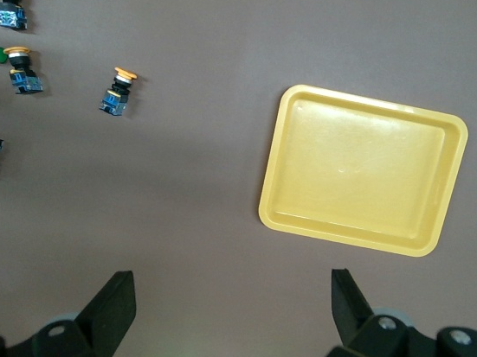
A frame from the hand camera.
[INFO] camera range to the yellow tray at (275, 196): 63 cm.
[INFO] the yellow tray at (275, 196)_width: 34 cm.
